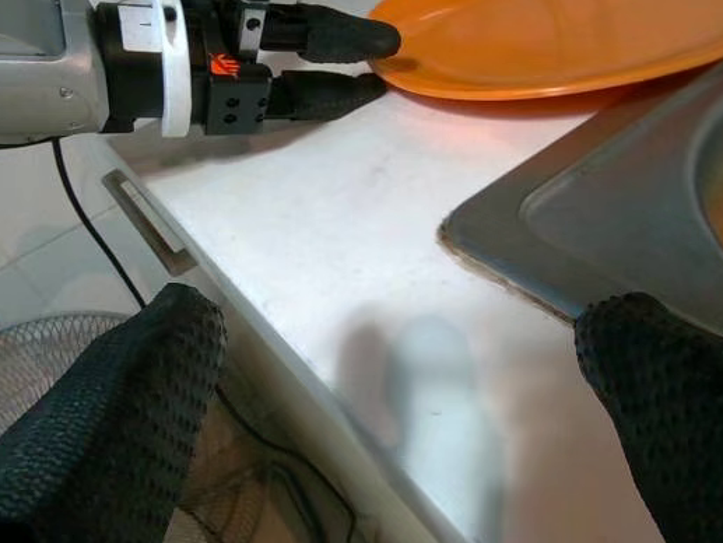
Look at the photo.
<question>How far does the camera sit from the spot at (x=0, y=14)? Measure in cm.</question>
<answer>Looks like 20.4 cm.</answer>
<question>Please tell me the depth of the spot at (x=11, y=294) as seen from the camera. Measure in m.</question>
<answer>It's 0.901 m away.</answer>
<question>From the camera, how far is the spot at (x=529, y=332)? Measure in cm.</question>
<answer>About 16.5 cm from the camera.</answer>
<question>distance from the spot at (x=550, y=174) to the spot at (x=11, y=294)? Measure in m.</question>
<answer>About 0.940 m apart.</answer>
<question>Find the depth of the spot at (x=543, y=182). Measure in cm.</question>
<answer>About 20.8 cm.</answer>
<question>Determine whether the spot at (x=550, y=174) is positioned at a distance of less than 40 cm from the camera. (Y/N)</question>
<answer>Y</answer>
